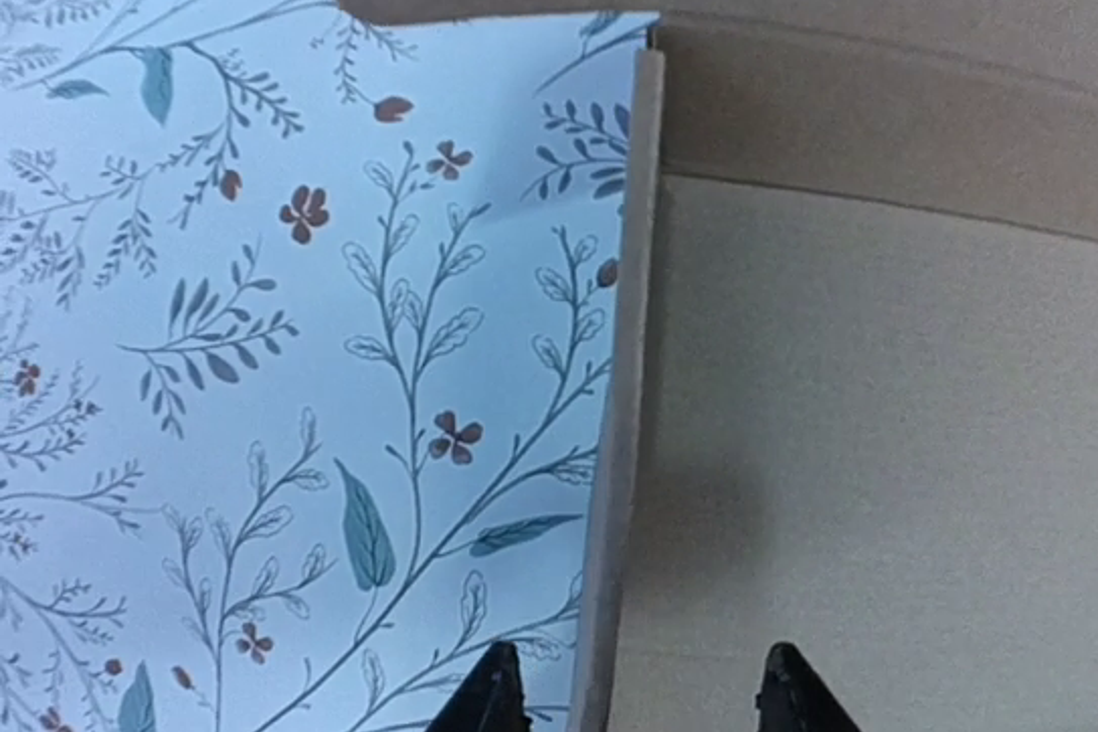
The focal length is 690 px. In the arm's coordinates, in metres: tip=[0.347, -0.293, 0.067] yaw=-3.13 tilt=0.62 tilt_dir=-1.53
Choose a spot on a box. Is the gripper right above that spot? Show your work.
Box: at (967, 425)
Where the gripper would land: (648, 589)
Gap right in the picture ≈ 0.084 m
Gap up in the picture ≈ 0.039 m
Picture right, in the arm's axes = (cos(yaw), sin(yaw)) = (cos(-3.13), sin(-3.13)) = (-1.000, -0.012)
Picture up, in the arm's axes = (-sin(yaw), cos(yaw)) = (0.012, -1.000)
Move = gap right × picture right + gap up × picture up = 0.084 × (-1.000, -0.012) + 0.039 × (0.012, -1.000) = (-0.084, -0.040) m
Goal = tip + move = (0.347, -0.293) + (-0.084, -0.040) = (0.263, -0.333) m
Length of the move = √((-0.084)² + (-0.040)²) = 0.093 m
Lined up (within 0.02 m)? 0.093 ≥ 0.02, so no
